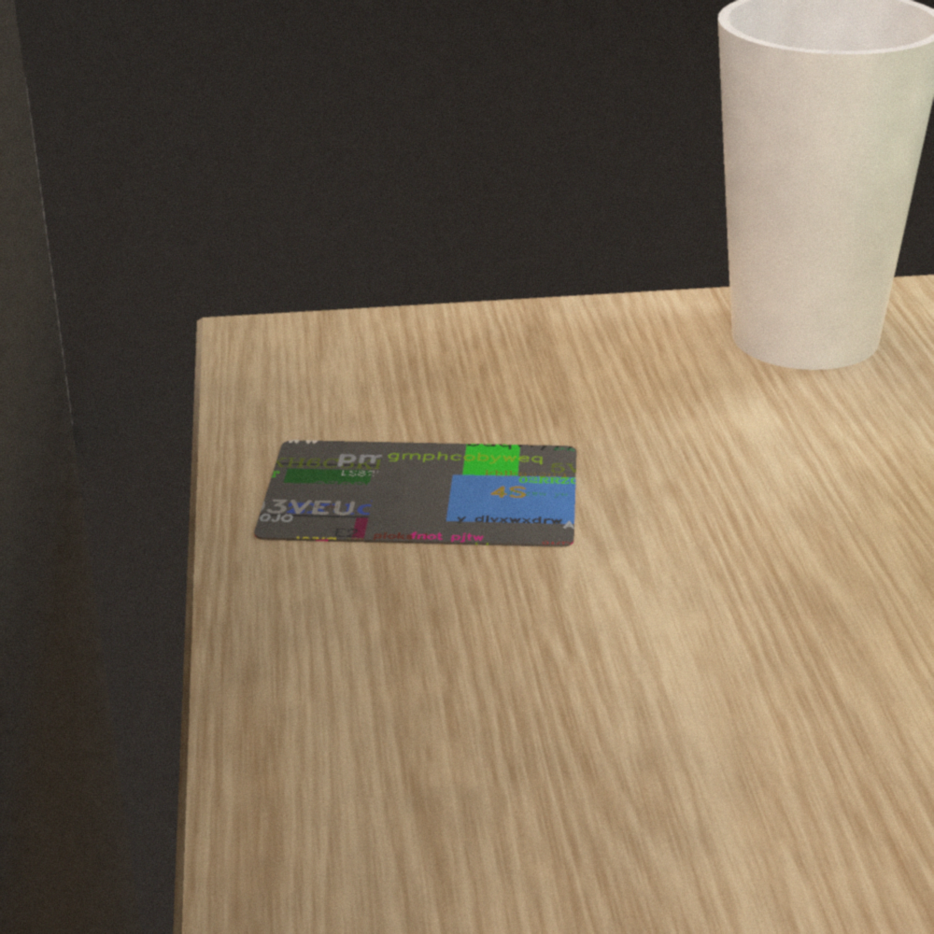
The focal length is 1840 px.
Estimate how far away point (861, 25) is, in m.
0.573
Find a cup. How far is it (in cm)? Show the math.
Position in the image: (819, 168)
Endpoints: (726, 184), (912, 184)
Apparent size = 912 - 726 = 186 px
True size ≈ 5.6 cm
Distance = focal length × true size / apparent size = 1840 × 5.6 / 186 = 55.4 cm
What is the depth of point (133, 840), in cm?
149.6
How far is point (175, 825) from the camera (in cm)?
151.1
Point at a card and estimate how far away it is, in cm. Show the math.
Position in the image: (421, 493)
Endpoints: (267, 489), (574, 496)
Apparent size = √((574 - 267)² + (496 - 489)²) = 307 px
True size ≈ 8.6 cm
Distance = focal length × true size / apparent size = 1840 × 8.6 / 307 = 51.5 cm
